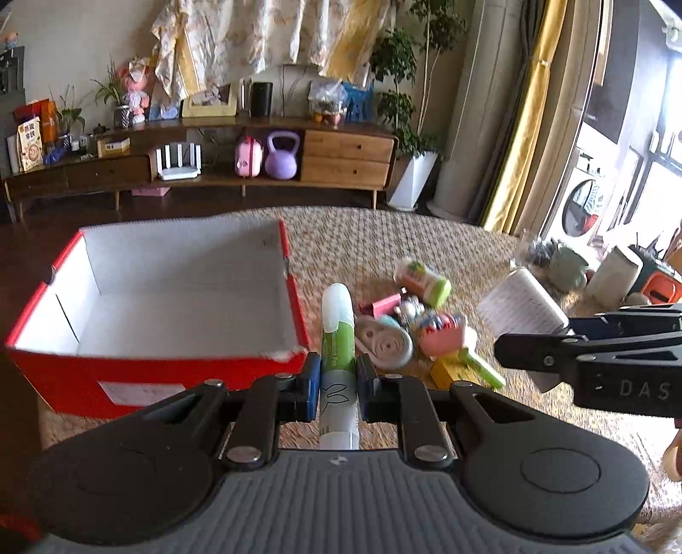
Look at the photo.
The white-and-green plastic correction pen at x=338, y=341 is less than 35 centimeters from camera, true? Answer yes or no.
yes
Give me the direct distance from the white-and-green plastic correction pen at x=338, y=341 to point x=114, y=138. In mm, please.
1870 millimeters
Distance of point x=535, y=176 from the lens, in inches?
60.0 inches
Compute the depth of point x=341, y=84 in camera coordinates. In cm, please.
157.6 centimeters
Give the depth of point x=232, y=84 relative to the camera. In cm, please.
148.9 centimeters
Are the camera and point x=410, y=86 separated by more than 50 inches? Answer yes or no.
yes
